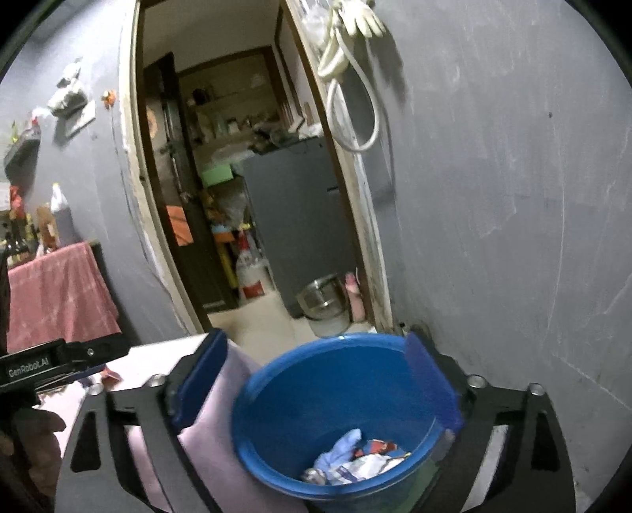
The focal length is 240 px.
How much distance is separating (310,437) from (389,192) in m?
0.76

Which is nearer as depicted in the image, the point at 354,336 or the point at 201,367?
the point at 201,367

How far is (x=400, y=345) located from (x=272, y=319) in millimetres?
1117

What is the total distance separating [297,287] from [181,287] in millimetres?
600

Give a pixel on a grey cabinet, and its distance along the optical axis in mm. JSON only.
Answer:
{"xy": [296, 221], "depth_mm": 1146}

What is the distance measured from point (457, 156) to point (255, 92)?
76.31 inches

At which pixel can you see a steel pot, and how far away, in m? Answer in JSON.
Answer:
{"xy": [320, 300], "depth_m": 1.021}

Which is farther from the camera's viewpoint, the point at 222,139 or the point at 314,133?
the point at 222,139

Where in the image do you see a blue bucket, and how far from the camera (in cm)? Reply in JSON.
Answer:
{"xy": [277, 379], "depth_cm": 33.7}

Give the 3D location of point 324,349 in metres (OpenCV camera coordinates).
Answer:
(0.017, 0.141, 0.377)

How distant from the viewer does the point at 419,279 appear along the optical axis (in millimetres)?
796

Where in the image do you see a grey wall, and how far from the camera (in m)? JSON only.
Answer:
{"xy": [514, 237], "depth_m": 0.358}

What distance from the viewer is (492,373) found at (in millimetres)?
484

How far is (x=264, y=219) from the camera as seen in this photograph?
110.3cm

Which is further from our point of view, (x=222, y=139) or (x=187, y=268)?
(x=222, y=139)

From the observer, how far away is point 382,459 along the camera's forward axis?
327 millimetres

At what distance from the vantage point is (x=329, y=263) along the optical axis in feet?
4.04

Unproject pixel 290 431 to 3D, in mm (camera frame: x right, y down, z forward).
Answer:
(-40, 285, 338)

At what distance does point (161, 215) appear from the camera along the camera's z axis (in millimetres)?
734

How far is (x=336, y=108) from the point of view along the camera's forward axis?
2.284ft

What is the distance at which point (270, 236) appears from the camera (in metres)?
1.13
